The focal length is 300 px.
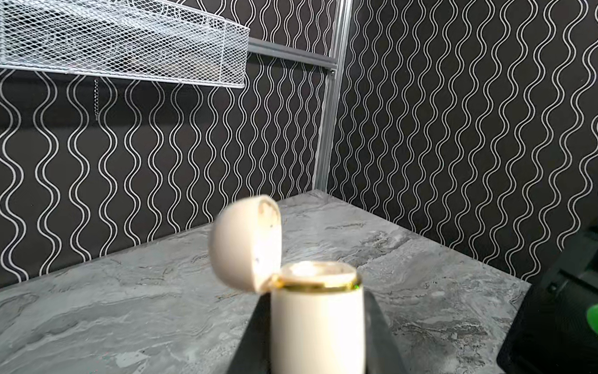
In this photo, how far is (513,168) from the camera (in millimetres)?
654

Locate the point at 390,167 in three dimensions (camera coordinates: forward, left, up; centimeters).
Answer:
(87.8, -27.8, 5.9)

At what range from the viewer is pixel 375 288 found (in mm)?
576

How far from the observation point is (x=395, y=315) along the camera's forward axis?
0.519 metres

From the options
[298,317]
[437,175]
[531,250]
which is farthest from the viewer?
[437,175]

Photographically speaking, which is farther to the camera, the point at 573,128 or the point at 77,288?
the point at 573,128

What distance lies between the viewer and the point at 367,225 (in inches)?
32.01

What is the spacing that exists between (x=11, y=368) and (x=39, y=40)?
0.343 m

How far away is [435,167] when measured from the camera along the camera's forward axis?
2.565 ft

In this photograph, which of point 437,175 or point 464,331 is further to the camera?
point 437,175

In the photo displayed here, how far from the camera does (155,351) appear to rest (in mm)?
420

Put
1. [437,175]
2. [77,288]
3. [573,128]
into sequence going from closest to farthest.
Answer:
[77,288] < [573,128] < [437,175]

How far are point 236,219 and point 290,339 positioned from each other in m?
0.027

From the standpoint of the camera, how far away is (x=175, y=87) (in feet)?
1.995

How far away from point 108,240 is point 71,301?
0.150 m

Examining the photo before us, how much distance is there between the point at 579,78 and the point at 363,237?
55.7 cm

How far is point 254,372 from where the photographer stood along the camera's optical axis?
0.240 ft

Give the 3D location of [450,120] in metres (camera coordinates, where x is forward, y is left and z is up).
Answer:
(0.728, -0.394, 0.163)

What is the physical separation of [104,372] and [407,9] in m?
0.909

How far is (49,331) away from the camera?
16.93 inches

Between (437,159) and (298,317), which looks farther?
(437,159)

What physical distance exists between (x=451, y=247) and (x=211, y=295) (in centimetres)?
62.0

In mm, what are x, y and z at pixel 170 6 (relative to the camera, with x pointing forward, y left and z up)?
(557, 249, 330)
